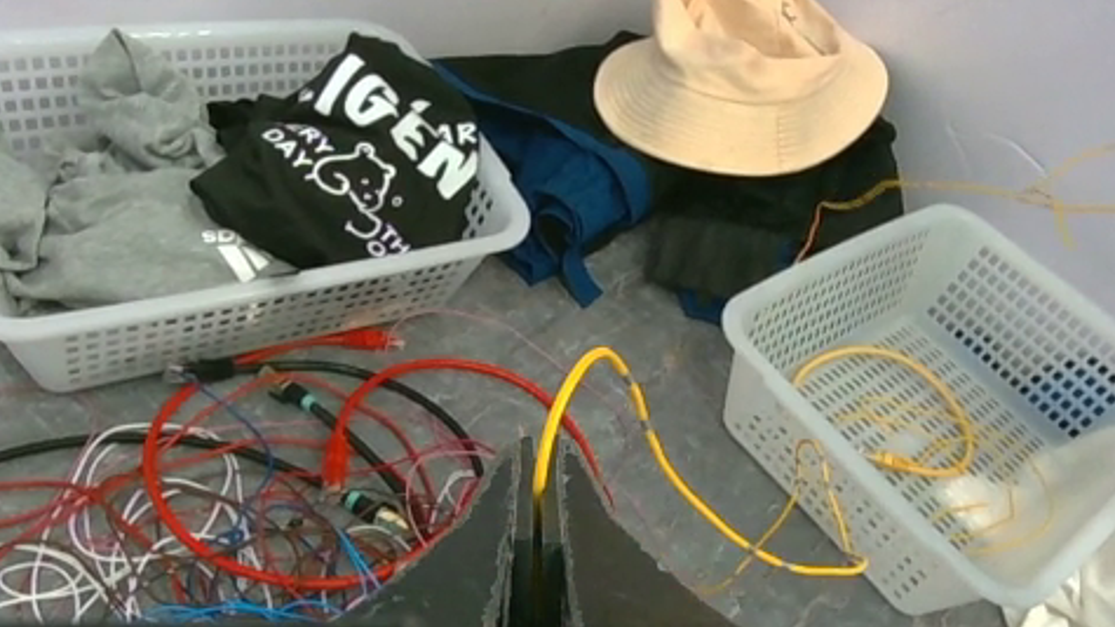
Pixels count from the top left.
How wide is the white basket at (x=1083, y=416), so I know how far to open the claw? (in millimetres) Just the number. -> 266
